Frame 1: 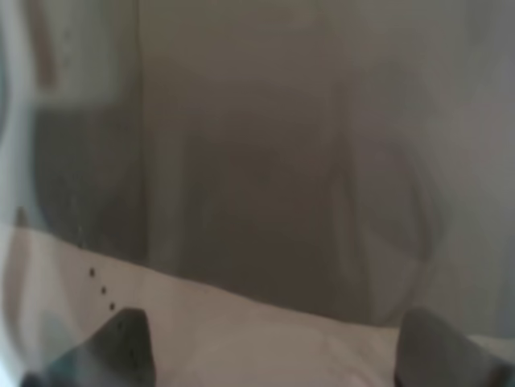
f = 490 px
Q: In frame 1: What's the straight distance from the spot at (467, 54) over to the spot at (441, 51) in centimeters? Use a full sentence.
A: A straight line from the spot at (467, 54) to the spot at (441, 51) would be 1.7 cm long.
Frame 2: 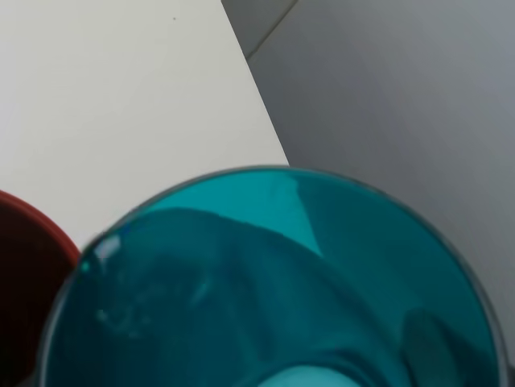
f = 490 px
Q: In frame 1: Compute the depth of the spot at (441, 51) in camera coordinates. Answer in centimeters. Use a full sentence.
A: From the look of it, the spot at (441, 51) is 31.0 cm from the camera.
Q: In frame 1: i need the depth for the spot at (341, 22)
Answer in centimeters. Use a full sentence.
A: The camera is separated from the spot at (341, 22) by 30.6 cm.
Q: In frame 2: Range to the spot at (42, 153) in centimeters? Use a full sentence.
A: Along the camera's viewing axis, the spot at (42, 153) is 24.4 cm out.
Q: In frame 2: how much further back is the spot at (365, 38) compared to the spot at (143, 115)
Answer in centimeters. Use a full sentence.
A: Seen from the camera, the spot at (365, 38) lies further off than the spot at (143, 115) by about 11.9 cm.
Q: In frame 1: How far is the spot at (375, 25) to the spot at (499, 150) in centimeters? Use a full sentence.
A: The distance of the spot at (375, 25) from the spot at (499, 150) is about 11.2 cm.
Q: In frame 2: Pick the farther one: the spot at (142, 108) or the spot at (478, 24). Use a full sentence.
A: Seen from the camera, of the spot at (142, 108) and the spot at (478, 24) the further one is the spot at (478, 24).
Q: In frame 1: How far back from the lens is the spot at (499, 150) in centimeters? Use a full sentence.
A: Seen from the camera, the spot at (499, 150) lies at a depth of 31.6 cm.
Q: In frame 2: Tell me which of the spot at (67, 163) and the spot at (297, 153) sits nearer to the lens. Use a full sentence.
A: Between the spot at (297, 153) and the spot at (67, 163), the nearer to the camera turns out to be the spot at (67, 163).
